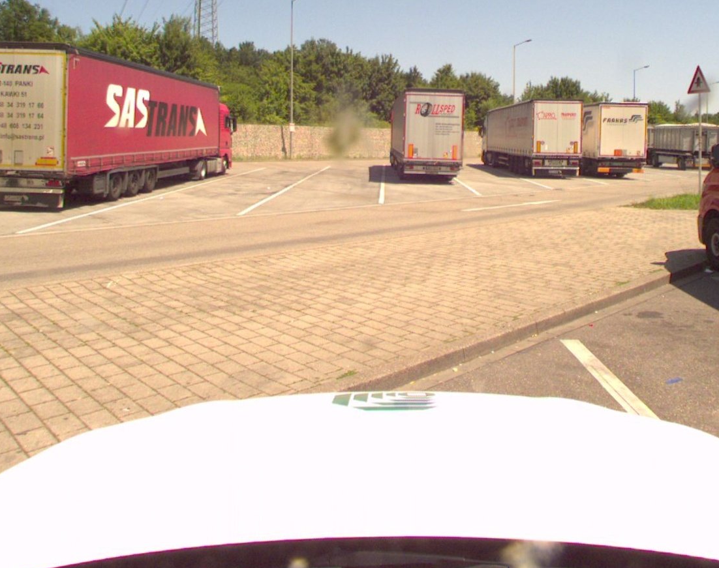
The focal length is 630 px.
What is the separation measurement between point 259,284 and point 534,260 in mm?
3597

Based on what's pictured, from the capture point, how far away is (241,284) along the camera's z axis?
22.3 ft

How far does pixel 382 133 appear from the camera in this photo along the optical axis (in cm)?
5472

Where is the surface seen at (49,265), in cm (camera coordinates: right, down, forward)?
(-410, -28, 862)

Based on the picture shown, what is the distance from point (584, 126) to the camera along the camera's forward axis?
1193 inches

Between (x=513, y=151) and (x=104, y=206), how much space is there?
24779 millimetres

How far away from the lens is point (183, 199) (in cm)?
1917

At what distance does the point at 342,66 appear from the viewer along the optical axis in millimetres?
54501

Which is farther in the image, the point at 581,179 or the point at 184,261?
the point at 581,179

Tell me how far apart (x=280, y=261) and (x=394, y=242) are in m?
2.15

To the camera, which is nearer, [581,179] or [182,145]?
[182,145]

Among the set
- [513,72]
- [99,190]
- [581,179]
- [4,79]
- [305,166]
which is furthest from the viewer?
[513,72]

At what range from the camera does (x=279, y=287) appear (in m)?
6.63

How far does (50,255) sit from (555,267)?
7.21 meters

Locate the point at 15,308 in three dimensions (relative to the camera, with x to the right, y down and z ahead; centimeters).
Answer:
(-304, 18, 584)

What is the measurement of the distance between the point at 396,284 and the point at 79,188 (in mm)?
12944

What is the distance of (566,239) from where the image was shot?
387 inches

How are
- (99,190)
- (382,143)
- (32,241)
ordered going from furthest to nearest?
(382,143)
(99,190)
(32,241)

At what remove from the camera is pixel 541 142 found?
3093cm

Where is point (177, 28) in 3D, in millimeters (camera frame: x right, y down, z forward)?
(-13148, -17996, 43246)

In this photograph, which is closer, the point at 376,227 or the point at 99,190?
the point at 376,227

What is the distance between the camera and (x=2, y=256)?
30.9 ft

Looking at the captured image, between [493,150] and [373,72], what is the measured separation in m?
20.2
